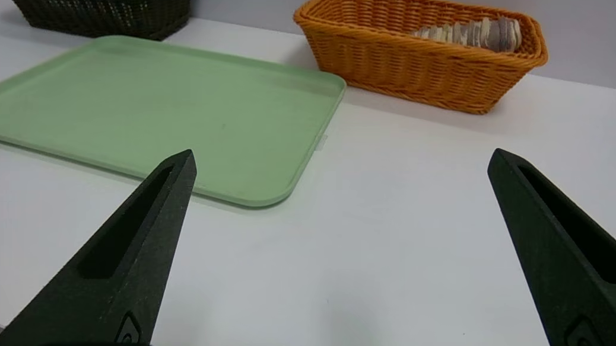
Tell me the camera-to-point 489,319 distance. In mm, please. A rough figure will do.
257 millimetres.
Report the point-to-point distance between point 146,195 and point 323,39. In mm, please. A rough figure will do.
403 millimetres.
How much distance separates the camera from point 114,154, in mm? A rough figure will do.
364 millimetres.
